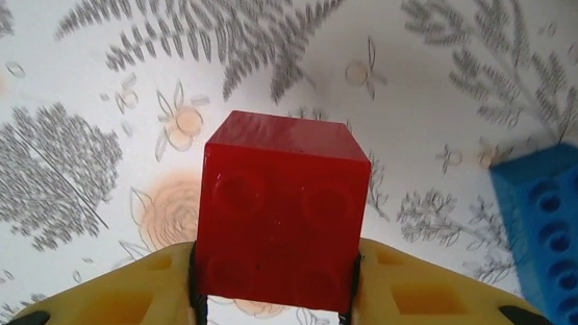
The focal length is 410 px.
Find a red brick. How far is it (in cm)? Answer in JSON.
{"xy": [283, 208], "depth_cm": 7.9}
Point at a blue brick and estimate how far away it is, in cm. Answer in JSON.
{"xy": [550, 224], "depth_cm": 14.4}
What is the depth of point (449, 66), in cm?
15.3
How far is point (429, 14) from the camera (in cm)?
14.9
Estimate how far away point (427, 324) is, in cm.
5.9
